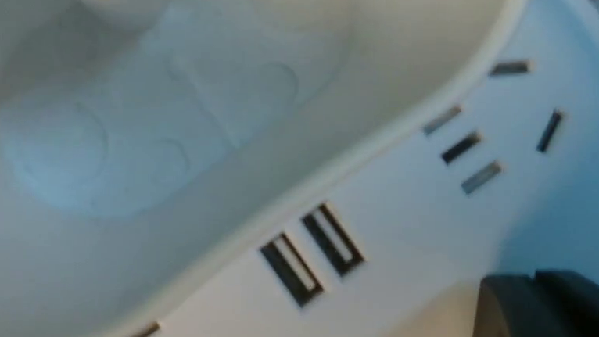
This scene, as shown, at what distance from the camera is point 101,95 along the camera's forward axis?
0.108 m

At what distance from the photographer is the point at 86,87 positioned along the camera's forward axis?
0.107 metres

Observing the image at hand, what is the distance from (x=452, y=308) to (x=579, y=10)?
53mm

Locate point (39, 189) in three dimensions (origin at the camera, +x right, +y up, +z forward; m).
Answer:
(-0.040, -0.003, 0.106)

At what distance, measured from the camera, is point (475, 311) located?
11.8cm

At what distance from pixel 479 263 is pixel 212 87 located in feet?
0.170

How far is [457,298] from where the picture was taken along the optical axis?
0.385ft

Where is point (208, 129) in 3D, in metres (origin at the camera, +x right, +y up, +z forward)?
(-0.014, 0.006, 0.111)

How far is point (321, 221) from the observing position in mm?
112

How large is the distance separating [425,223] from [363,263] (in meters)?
0.012

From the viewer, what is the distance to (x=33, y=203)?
10.4cm

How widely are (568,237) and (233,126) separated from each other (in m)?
0.059

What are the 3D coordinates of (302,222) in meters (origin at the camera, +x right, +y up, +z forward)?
(0.000, -0.008, 0.111)

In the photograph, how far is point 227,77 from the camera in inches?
4.36

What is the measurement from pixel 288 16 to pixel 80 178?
0.041 metres

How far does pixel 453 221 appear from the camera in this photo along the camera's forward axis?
116 mm

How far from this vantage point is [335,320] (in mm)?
114

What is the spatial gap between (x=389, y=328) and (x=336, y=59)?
0.145 feet
